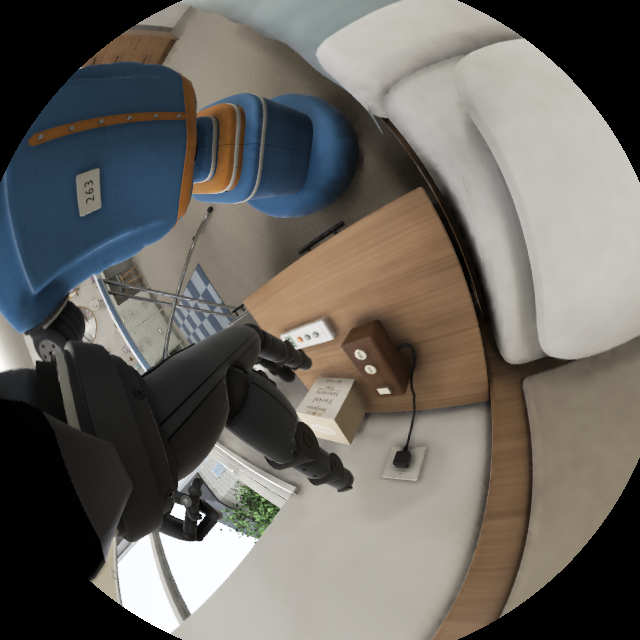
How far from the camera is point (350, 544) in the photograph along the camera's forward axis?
23.5cm

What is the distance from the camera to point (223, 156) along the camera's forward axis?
1.169ft

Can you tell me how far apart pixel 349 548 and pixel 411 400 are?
0.367 meters

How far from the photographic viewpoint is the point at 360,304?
0.377m

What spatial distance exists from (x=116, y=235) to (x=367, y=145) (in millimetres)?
853

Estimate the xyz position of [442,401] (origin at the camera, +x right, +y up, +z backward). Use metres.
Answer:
(0.282, -0.188, -0.401)

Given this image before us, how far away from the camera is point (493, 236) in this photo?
20.8 cm

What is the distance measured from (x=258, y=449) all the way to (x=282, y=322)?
436 mm

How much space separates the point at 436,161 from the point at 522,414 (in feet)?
1.429

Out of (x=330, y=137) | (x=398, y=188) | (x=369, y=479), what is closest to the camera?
(x=369, y=479)

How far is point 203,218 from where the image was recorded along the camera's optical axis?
123.1 cm

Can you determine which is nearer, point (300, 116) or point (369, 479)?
point (369, 479)

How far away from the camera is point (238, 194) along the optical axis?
461 millimetres

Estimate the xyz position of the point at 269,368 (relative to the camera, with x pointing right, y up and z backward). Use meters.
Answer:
(-0.049, -0.047, -0.195)

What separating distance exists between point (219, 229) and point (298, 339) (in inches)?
46.10

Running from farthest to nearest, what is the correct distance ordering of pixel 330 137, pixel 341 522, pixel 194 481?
pixel 330 137 → pixel 341 522 → pixel 194 481

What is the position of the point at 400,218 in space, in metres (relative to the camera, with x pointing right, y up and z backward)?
(0.116, 0.146, -0.263)

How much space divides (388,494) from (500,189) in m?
0.559

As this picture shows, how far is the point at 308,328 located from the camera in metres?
0.449

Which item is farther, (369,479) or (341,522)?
(369,479)

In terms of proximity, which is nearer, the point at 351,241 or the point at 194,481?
the point at 194,481

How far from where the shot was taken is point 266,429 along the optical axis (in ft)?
0.256

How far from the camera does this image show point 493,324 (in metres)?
0.309
